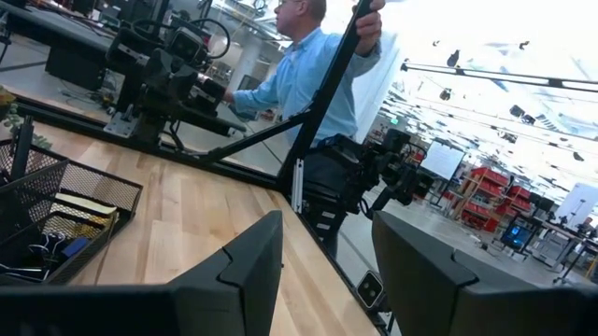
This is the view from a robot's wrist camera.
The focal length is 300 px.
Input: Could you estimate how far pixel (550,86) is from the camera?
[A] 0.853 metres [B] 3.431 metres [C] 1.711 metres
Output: B
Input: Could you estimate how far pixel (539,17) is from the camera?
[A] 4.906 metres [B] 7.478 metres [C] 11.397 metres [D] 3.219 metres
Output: D
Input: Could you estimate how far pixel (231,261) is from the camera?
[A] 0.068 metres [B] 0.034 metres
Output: A
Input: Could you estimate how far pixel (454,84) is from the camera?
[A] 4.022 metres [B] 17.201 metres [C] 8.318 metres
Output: A
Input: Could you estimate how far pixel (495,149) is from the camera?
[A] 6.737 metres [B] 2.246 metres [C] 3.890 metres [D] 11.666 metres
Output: C
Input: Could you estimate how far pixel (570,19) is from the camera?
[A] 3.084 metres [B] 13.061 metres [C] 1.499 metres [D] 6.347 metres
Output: A
